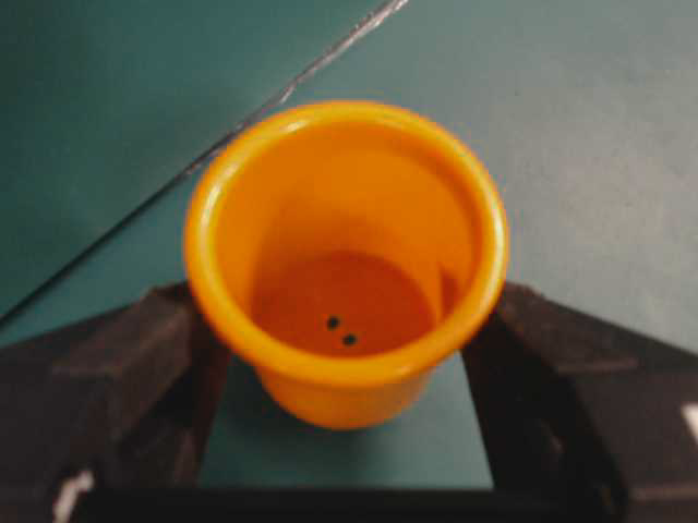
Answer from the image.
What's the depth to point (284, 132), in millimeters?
127 mm
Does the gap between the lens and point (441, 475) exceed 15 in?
no
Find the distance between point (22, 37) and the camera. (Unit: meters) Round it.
0.21 m
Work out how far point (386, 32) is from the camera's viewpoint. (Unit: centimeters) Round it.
23 cm
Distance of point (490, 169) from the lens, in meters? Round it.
0.20 m
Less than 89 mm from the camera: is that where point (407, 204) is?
no
